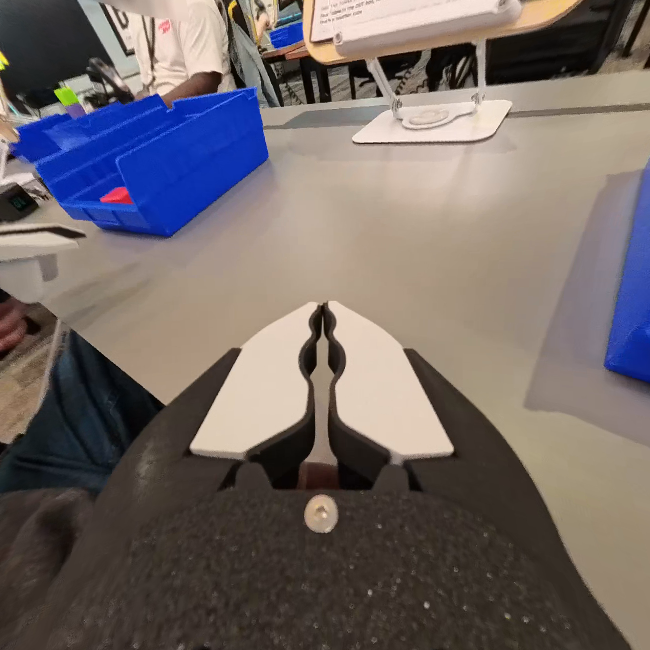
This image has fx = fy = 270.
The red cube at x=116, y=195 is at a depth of 41.3 cm.
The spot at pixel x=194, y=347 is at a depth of 23.7 cm.
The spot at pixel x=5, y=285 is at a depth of 24.4 cm.
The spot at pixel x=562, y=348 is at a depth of 17.0 cm.
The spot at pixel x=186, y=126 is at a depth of 35.9 cm.
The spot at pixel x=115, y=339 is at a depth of 26.6 cm.
